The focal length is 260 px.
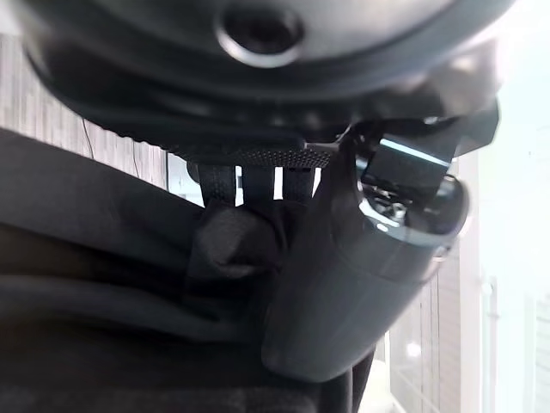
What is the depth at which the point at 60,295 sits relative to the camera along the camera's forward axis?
0.284 ft

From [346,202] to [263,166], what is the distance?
4.9cm

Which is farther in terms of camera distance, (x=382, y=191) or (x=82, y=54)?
(x=382, y=191)

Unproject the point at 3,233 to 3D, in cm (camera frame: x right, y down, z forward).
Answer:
(-10.6, 0.6, 9.6)

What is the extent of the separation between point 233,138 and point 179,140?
0.01 m

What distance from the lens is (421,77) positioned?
0.05m

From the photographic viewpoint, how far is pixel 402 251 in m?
0.06

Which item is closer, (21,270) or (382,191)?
(382,191)

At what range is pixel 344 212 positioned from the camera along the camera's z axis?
6.2 cm

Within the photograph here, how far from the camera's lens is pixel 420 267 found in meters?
0.06

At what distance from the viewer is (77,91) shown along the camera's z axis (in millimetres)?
50

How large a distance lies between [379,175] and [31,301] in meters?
0.11

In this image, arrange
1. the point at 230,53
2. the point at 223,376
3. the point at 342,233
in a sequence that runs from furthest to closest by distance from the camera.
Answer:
the point at 223,376, the point at 342,233, the point at 230,53

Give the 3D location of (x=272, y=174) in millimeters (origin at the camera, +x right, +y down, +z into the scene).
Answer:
(-7, -19, 119)

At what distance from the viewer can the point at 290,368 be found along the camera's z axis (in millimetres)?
89

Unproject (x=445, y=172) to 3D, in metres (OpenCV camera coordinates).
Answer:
(0.037, -0.010, 0.061)

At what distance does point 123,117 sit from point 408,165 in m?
0.07

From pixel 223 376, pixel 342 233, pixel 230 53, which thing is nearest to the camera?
pixel 230 53

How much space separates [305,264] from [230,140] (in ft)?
0.13

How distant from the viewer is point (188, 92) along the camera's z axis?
51 millimetres

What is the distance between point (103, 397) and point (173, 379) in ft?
0.07

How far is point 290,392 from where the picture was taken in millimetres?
88
